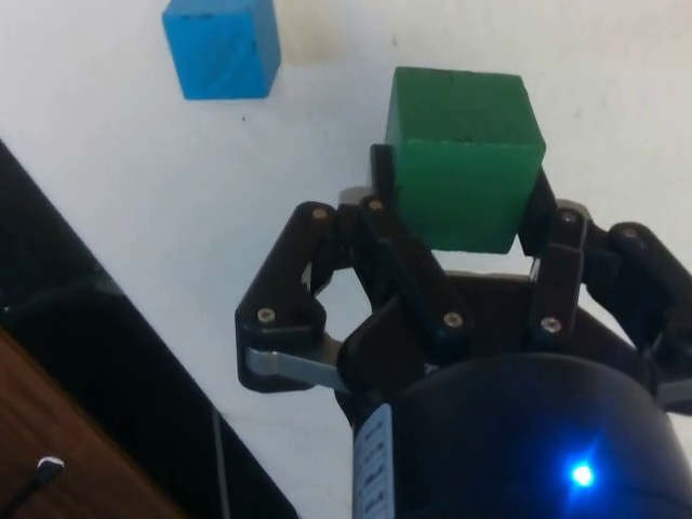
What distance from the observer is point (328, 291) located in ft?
1.795

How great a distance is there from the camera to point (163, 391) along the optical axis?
75.5cm

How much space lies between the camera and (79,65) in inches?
16.76

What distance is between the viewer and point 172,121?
0.448 metres

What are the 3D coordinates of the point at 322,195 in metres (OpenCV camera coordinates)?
(-0.019, -0.055, 0.477)

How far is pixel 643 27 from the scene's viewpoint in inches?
14.68

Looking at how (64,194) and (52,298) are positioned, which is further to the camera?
(52,298)

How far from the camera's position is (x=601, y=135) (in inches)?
16.63

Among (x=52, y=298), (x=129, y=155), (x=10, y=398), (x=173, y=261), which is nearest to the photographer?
(x=129, y=155)

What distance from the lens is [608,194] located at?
45.2cm

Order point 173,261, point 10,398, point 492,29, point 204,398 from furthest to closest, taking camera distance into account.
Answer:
point 10,398
point 204,398
point 173,261
point 492,29

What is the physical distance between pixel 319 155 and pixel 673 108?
0.224 m

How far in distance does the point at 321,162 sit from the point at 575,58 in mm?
174

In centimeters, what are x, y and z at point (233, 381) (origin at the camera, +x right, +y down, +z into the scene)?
(-11.4, 10.8, 64.8)

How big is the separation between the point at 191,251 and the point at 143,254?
1.67 inches

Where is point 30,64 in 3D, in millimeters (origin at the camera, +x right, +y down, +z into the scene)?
(-206, -134, 429)

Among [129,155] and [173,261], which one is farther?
[173,261]

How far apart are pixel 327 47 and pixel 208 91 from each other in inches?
3.12

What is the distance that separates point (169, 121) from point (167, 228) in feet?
0.323

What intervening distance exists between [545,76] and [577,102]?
28 millimetres

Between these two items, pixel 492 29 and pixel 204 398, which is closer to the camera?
pixel 492 29

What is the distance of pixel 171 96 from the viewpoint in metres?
0.434

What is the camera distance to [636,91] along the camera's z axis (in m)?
0.399
